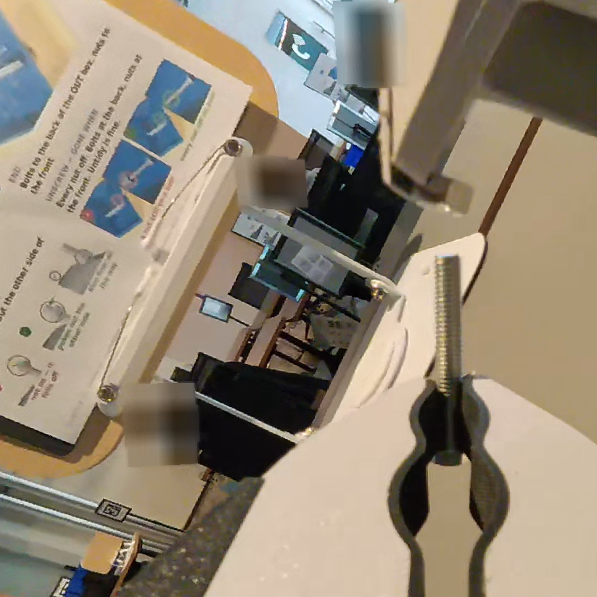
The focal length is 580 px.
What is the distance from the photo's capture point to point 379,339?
1.548 ft

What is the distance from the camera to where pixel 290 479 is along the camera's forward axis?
95 millimetres

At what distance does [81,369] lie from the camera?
1.481 feet

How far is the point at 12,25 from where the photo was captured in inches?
19.48
